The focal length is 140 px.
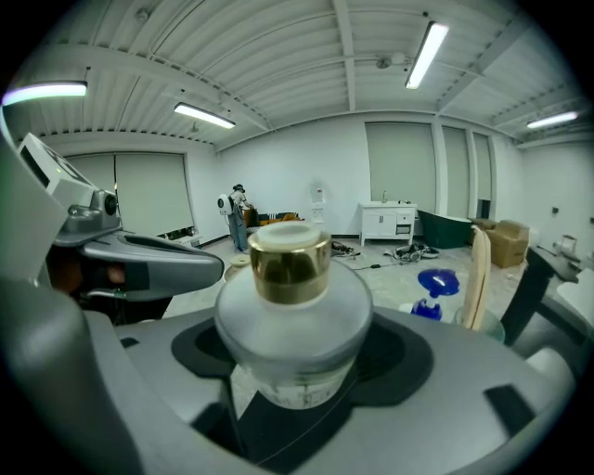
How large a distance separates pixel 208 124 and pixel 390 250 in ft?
13.786

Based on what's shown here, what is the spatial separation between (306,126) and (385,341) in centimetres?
335.2

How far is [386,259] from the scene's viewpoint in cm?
177.3

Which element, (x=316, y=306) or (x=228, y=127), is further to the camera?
(x=228, y=127)

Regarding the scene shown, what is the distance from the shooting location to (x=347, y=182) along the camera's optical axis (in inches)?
99.38

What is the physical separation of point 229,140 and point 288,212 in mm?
2449

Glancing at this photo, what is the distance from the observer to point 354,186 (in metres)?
2.506

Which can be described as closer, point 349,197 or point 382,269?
point 382,269

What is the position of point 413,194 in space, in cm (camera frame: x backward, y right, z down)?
(-220.0, 225.3, -81.1)

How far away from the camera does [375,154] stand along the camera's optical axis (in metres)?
2.246

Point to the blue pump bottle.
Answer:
(436, 281)

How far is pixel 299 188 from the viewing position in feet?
9.450

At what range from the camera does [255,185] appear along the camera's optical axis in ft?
10.464

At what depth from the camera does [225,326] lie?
0.064 m

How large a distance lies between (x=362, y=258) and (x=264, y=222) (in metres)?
2.179

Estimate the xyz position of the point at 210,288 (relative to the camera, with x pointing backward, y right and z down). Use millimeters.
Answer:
(-1515, -1080, 646)

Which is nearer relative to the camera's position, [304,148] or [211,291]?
[211,291]

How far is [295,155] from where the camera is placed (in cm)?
270.7
